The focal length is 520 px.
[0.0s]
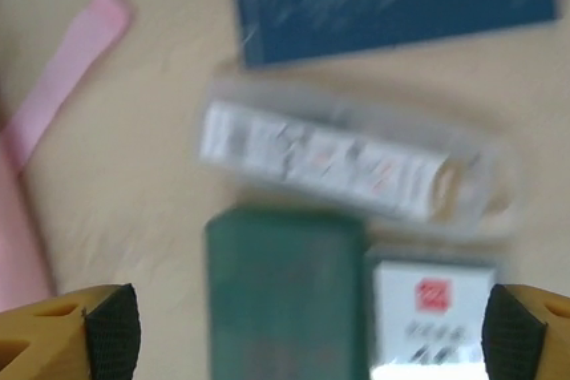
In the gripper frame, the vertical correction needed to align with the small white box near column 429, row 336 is 0.099 m down.
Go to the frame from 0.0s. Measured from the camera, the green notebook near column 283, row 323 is 0.226 m away.
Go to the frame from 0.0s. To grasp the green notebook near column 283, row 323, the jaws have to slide left.
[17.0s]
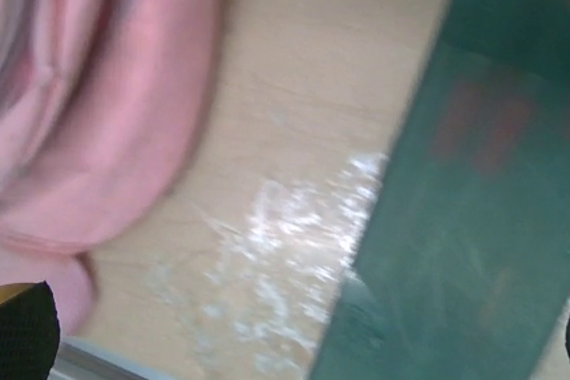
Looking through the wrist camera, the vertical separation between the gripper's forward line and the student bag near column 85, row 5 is 0.024 m up.
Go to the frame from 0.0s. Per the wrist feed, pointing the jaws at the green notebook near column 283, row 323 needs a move down.
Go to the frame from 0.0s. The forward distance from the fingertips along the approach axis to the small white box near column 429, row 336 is 0.080 m.
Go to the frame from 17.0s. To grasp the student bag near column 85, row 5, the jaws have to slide left.
